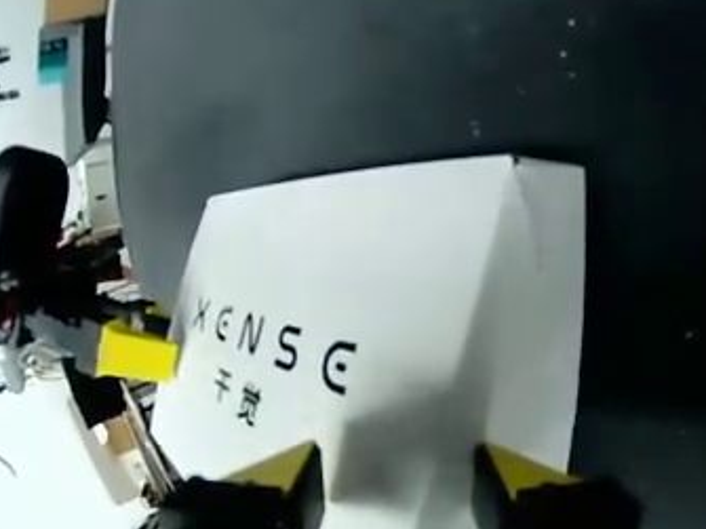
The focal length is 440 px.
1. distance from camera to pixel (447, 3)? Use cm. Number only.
14.5
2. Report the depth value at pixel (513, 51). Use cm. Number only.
13.1
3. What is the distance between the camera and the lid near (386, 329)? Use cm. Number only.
11.3
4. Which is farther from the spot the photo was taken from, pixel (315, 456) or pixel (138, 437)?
pixel (138, 437)
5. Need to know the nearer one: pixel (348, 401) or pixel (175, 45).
pixel (348, 401)
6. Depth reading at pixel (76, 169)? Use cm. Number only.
237.5
